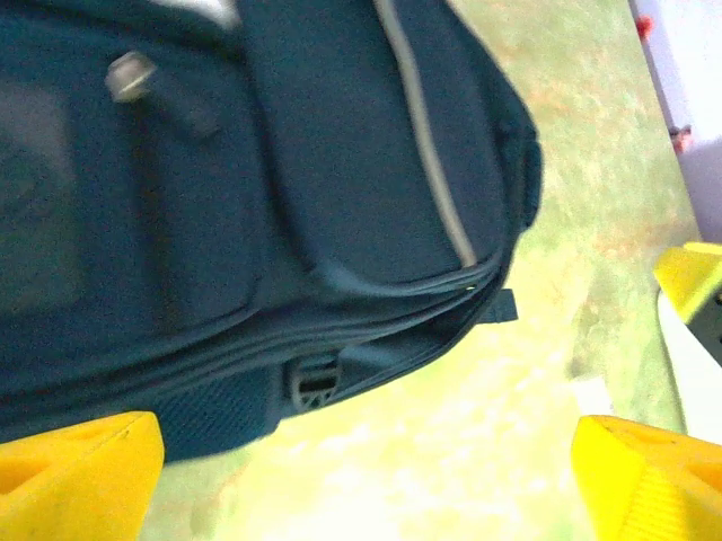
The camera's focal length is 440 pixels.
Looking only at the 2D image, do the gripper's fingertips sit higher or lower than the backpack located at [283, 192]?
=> lower
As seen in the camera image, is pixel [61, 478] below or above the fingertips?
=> below
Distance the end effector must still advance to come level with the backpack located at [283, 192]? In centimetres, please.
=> approximately 12.0 centimetres
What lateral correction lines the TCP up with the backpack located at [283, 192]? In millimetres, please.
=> left 38 millimetres
